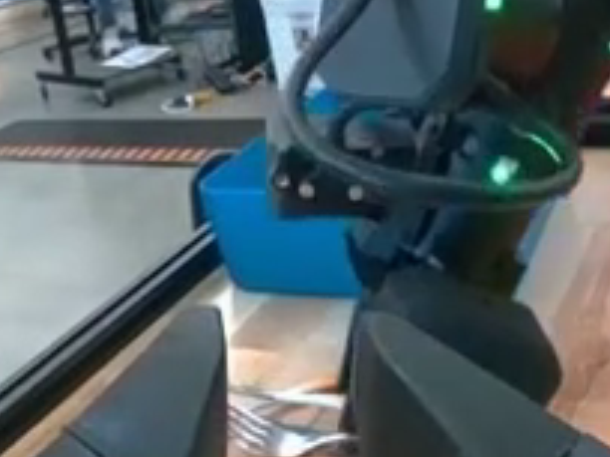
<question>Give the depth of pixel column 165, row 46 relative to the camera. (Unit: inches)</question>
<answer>~200.3 in</answer>
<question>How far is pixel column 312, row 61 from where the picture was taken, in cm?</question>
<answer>~33.4 cm</answer>
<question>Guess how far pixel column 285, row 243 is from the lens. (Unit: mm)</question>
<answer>~560 mm</answer>
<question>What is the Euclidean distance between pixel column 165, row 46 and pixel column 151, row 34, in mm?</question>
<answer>~161 mm</answer>
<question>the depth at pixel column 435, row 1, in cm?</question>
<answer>~30.5 cm</answer>
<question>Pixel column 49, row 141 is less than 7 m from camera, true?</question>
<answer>yes</answer>
